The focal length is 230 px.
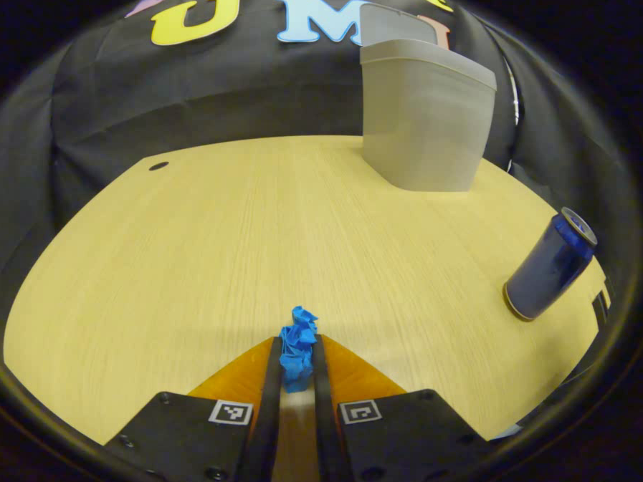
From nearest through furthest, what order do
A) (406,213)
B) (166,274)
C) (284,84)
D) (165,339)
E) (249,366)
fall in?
1. (249,366)
2. (165,339)
3. (166,274)
4. (406,213)
5. (284,84)

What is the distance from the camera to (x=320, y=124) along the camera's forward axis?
0.633 m

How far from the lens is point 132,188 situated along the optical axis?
37.8cm

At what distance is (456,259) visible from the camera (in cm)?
23.6

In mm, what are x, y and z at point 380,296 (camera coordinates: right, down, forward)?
(54, 55, 196)

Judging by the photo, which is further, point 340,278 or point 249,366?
point 340,278

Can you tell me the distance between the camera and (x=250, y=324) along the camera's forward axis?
0.550 feet

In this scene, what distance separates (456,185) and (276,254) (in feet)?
1.152

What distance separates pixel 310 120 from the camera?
2.034 ft

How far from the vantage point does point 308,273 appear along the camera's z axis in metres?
0.215

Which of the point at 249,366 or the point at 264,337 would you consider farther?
the point at 264,337

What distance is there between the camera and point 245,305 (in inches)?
7.17

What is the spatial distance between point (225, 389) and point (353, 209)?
0.276 meters

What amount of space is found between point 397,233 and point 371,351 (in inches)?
6.50

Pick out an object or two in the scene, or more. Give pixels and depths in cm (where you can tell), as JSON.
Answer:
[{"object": "blue pop can", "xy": [548, 266]}, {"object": "blue crumpled paper", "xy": [296, 346], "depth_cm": 12.6}, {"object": "wooden desktop", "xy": [238, 240], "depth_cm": 25.0}, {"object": "grey bin", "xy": [422, 118], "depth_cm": 26.5}]

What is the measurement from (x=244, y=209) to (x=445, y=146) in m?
0.331

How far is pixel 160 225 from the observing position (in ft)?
0.887

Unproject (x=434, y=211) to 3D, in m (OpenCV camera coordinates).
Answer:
(0.171, -0.050, 0.315)
